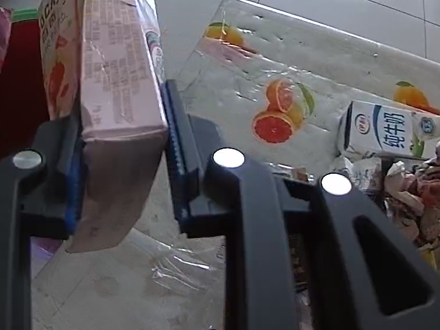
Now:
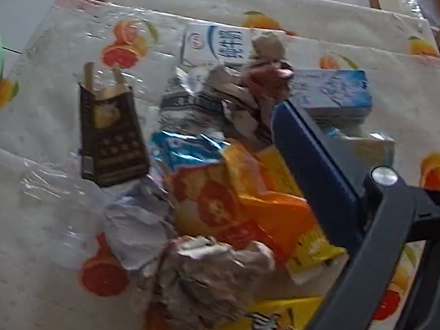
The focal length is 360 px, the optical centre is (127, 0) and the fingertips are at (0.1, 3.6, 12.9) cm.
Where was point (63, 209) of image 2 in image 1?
[197, 302]
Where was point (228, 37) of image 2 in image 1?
[392, 121]
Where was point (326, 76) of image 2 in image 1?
out of view
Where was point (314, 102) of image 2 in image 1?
out of view
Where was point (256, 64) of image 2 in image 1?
[432, 171]
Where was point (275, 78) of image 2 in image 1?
out of view
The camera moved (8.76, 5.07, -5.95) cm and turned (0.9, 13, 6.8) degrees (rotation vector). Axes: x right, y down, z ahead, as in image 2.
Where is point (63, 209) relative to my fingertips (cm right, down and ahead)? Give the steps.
In image 1: (197, 302)
Lens distortion: too large to triangulate
Depth ≈ 26.4 cm
Right of the camera ≈ -5.4 cm
Down from the camera ≈ 17.7 cm
From the fingertips = (right, down, depth) - fingertips = (-5.4, 17.7, 26.4) - (0.1, 3.6, 12.9) = (-5.5, 14.1, 13.5) cm
Would the fingertips close on that exact spot? no
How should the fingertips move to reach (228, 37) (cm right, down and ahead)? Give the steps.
In image 1: (392, 121)
Lens distortion: too large to triangulate
Depth ≈ 35.4 cm
Right of the camera ≈ 10.3 cm
Down from the camera ≈ 3.7 cm
From the fingertips = (right, down, depth) - fingertips = (10.3, 3.7, 35.4) - (0.1, 3.6, 12.9) = (10.2, 0.1, 22.5) cm
Would the fingertips close on that exact spot? no
